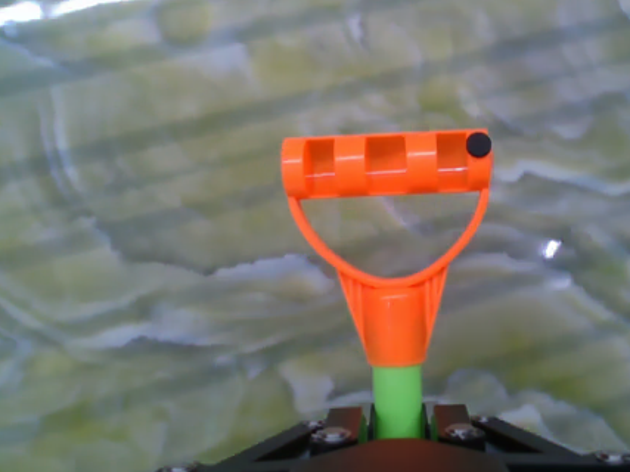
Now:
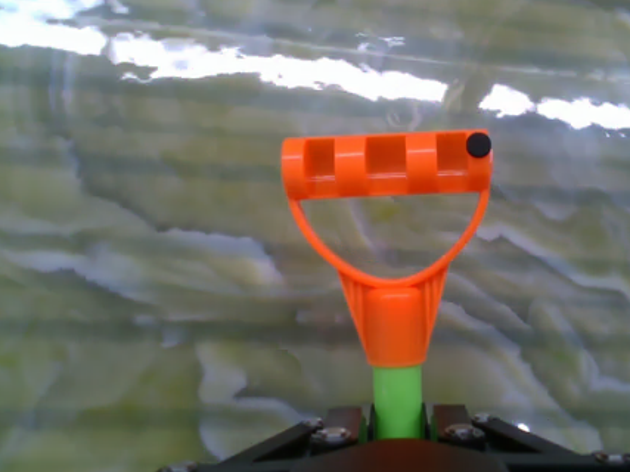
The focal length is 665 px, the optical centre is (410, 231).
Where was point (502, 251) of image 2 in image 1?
[530, 187]
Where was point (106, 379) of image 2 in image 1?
[213, 420]
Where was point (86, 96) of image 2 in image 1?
[89, 168]
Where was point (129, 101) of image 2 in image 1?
[131, 159]
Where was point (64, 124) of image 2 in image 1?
[79, 203]
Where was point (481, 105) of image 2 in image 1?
[471, 42]
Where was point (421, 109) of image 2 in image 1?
[412, 68]
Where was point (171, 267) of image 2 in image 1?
[231, 305]
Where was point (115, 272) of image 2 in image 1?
[183, 325]
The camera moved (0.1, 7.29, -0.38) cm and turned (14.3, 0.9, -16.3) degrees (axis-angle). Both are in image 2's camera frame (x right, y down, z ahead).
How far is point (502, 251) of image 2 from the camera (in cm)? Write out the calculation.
In image 1: (530, 187)
Lens distortion: small
Without the rotation = (530, 187) rotated by (-14.3, -0.9, 16.3) degrees = (506, 387)
Disparity in y = 387 − 251 = 136 px
Pixels from centre = 387 − 231 = 156 px
Depth = (focal length × move down − pixels from centre × move ahead) / disparity = (665 × 7.29 − 156 × (-0.38)) / 136 = (4847.85 − (-59.28)) / 136 = 4907.13 / 136 = 36.1 cm
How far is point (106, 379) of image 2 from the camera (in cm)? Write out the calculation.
In image 1: (213, 420)
Lens distortion: small
Without the rotation = (213, 420) rotated by (-14.3, -0.9, 16.3) degrees = (106, 542)
Disparity in y = 542 − 379 = 163 px
Pixels from centre = 542 − 231 = 311 px
Depth = (focal length × move down − pixels from centre × move ahead) / disparity = (665 × 7.29 − 311 × (-0.38)) / 163 = (4847.85 − (-118.18)) / 163 = 4966.03 / 163 = 30.5 cm
